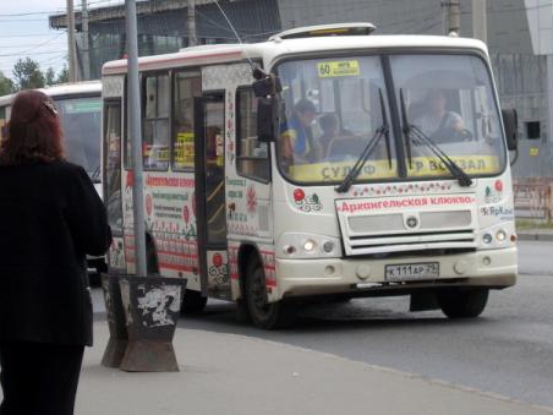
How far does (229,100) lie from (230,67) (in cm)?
34

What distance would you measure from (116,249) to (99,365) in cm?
692

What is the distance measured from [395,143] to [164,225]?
3571 millimetres

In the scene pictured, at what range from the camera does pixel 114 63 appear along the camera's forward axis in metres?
18.7

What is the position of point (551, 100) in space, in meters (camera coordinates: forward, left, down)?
(60.21, -10.84, -4.20)

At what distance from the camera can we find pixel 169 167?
56.0ft

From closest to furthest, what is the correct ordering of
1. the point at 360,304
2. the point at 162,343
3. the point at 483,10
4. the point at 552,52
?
the point at 162,343
the point at 360,304
the point at 483,10
the point at 552,52

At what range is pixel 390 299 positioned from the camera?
59.5 ft

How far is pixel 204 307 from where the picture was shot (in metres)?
18.5

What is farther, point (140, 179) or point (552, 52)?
point (552, 52)

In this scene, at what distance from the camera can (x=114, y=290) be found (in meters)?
11.5

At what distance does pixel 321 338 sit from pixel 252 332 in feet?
3.58

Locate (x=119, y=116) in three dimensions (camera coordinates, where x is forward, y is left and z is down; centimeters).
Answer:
(1864, 193, -111)

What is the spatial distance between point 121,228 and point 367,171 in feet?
16.2

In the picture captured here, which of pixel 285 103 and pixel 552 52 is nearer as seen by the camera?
pixel 285 103

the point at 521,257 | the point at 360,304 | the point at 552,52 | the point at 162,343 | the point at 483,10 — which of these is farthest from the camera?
the point at 552,52

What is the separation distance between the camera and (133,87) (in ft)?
36.4

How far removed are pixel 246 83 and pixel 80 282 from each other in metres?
9.31

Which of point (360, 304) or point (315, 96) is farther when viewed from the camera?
point (360, 304)

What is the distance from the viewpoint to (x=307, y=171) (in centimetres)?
1437

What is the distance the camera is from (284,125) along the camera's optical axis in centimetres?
1452

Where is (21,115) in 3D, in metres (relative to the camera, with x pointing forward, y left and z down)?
(6.13, 1.03, -0.37)

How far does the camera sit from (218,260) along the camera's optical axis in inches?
625
